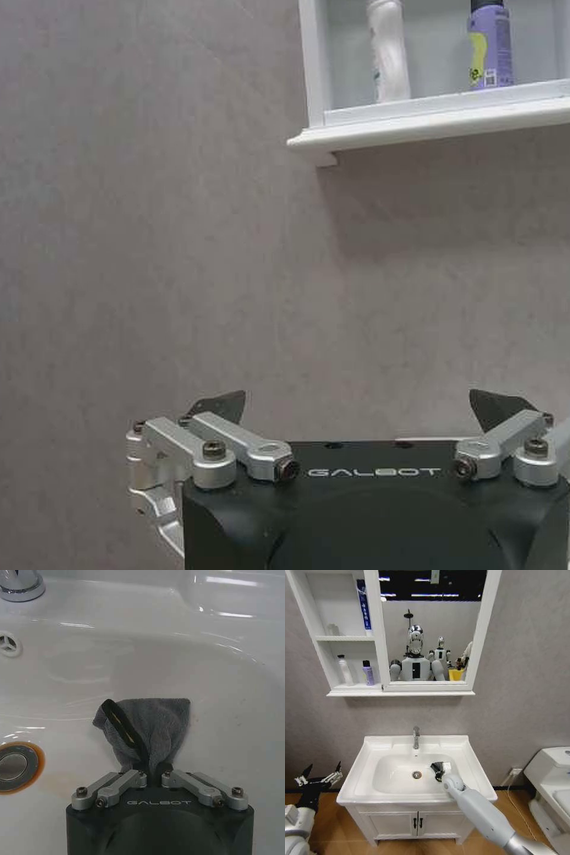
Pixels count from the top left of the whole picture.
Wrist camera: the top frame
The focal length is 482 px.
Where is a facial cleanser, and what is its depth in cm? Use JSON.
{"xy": [389, 47], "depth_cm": 52.0}
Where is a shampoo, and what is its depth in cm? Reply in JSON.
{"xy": [491, 41], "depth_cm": 50.4}
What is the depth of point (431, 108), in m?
0.490
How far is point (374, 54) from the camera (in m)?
0.530
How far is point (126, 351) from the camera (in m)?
0.706
